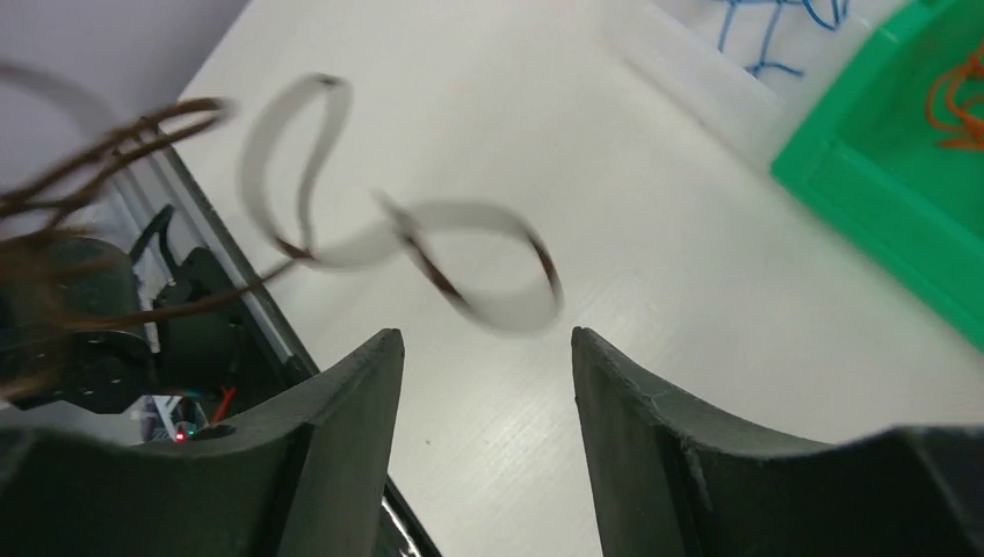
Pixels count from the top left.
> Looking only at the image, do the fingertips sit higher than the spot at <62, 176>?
No.
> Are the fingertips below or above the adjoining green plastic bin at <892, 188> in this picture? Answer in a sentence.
The fingertips appear below the adjoining green plastic bin at <892, 188> in the picture.
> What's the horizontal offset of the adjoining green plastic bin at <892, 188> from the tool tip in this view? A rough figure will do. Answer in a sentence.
To line the gripper up with the adjoining green plastic bin at <892, 188>, it needs to move 0.15 metres to the right.
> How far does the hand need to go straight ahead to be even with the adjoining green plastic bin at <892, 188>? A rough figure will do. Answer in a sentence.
The gripper's remaining advance to be level with the adjoining green plastic bin at <892, 188> is 0.06 metres.
